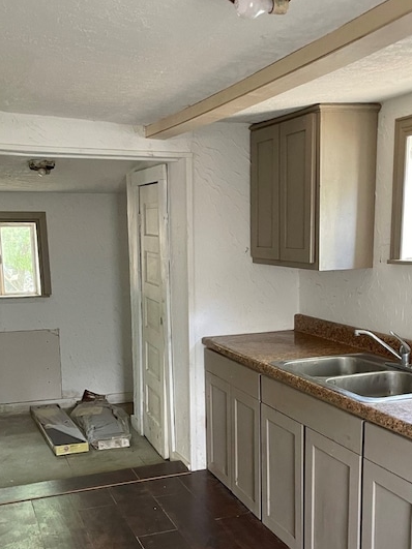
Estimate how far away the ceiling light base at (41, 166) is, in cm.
409.4
